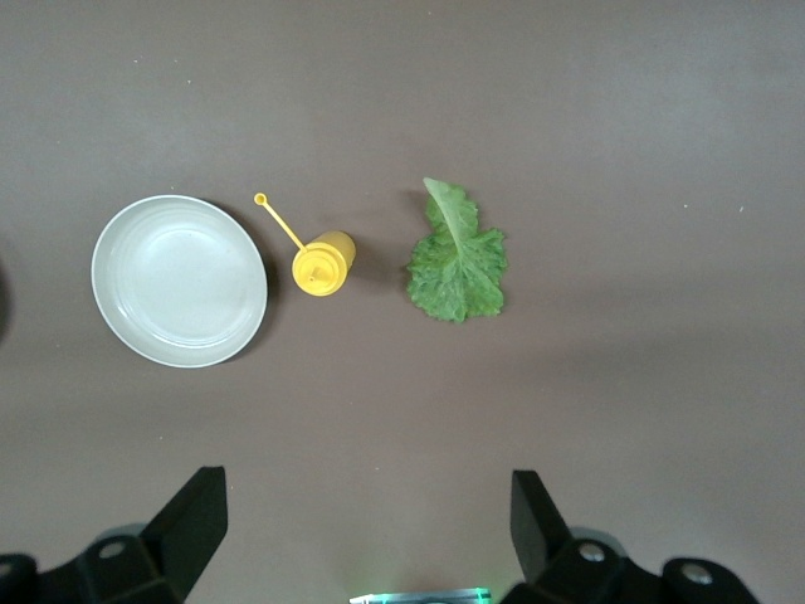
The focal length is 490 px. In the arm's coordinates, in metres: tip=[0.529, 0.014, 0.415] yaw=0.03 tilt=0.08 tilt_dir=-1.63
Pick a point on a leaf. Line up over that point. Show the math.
Leaf: pixel (457, 264)
Spot straight below the gripper: (395, 284)
Gap right in the picture ≈ 0.070 m
Gap up in the picture ≈ 0.025 m
Picture right, in the arm's axes = (cos(yaw), sin(yaw)) = (cos(0.03), sin(0.03)) = (1.000, 0.030)
Picture up, in the arm's axes = (-sin(yaw), cos(yaw)) = (-0.030, 1.000)
Move = gap right × picture right + gap up × picture up = 0.070 × (1.000, 0.030) + 0.025 × (-0.030, 1.000) = (0.069, 0.027) m
Goal = tip + move = (0.529, 0.014) + (0.069, 0.027) = (0.598, 0.041) m
Distance to move = √(0.069² + 0.027²) = 0.074 m
Lined up to begin with (within 0.02 m)? 0.074 ≥ 0.02, so no
